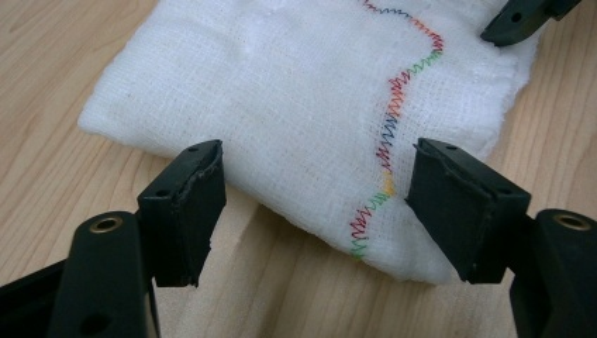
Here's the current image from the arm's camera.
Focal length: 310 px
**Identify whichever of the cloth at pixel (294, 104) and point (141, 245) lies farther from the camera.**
cloth at pixel (294, 104)

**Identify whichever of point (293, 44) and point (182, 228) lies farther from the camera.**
point (293, 44)

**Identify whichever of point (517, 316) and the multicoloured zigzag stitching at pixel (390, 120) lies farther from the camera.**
multicoloured zigzag stitching at pixel (390, 120)

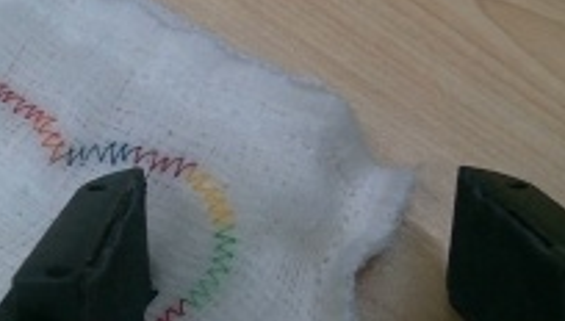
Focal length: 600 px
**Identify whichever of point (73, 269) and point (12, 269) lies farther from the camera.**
point (12, 269)

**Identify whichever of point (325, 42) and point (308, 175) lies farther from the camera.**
point (325, 42)

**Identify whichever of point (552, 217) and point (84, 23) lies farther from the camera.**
point (84, 23)

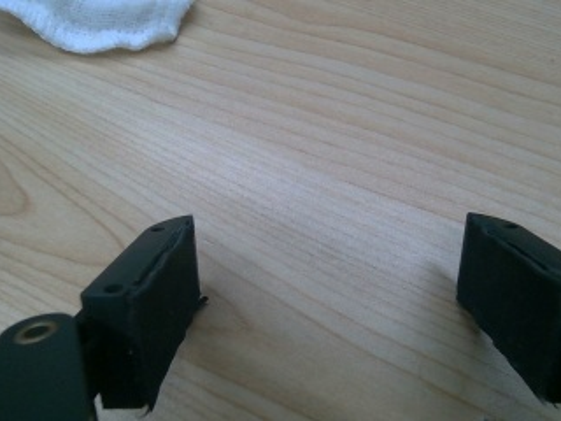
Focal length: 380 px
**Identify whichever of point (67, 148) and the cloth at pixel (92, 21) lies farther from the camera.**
cloth at pixel (92, 21)

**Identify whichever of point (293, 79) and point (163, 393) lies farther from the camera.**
point (293, 79)

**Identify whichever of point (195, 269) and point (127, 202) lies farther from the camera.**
point (127, 202)

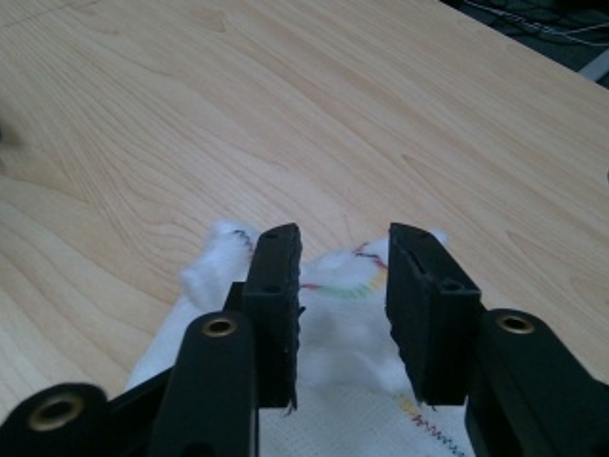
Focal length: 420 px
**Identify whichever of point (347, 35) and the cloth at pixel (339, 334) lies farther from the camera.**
point (347, 35)

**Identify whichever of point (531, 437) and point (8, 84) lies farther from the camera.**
point (8, 84)

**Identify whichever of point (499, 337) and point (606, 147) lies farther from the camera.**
point (606, 147)

